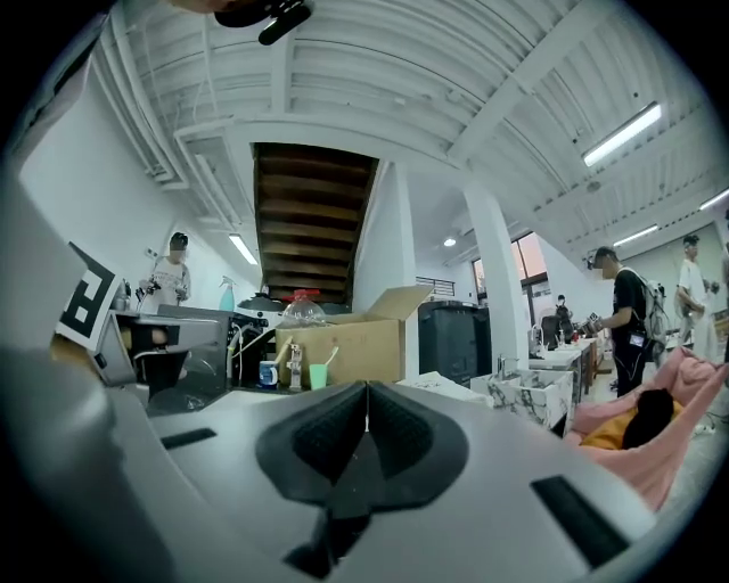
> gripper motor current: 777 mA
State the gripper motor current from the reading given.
777 mA
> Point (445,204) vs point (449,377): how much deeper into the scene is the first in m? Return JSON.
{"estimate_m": 2.35}
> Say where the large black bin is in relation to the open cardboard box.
To the right of it
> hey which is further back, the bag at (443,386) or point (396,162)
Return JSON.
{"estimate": "point (396,162)"}
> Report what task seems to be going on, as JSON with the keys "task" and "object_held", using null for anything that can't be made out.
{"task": null, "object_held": null}
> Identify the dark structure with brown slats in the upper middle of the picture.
It is the underside of a staircase.
